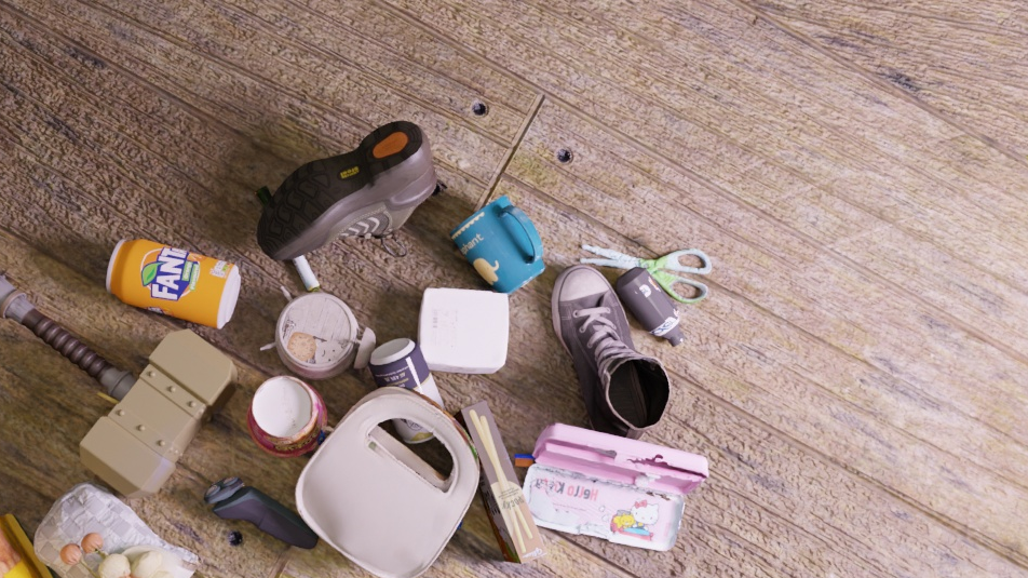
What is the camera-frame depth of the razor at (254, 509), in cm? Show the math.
Edges: (210, 485), (314, 547)
Actual size across the view ~ 14.1 cm
Size in pixels = sqrt((314 - 210)**2 + (547 - 485)**2) = 121 px
Focal length ~ 990 px
Depth = focal length * actual size / size in pixels = 990 * 14.1 / 121 = 115.4 cm
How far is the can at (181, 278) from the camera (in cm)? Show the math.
Edges: (108, 264), (237, 300)
Actual size across the view ~ 16.0 cm
Size in pixels = sqrt((237 - 108)**2 + (300 - 264)**2) = 134 px
Depth = focal length * actual size / size in pixels = 990 * 16.0 / 134 = 118.2 cm
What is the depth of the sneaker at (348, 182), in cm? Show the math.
Edges: (258, 243), (431, 157)
Actual size across the view ~ 23.5 cm
Size in pixels = sqrt((431 - 258)**2 + (243 - 157)**2) = 193 px
Depth = focal length * actual size / size in pixels = 990 * 23.5 / 193 = 120.5 cm
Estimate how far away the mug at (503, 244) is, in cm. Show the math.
Edges: (478, 210), (530, 280)
Actual size across the view ~ 10.6 cm
Size in pixels = sqrt((530 - 478)**2 + (280 - 210)**2) = 87 px
Depth = focal length * actual size / size in pixels = 990 * 10.6 / 87 = 120.6 cm
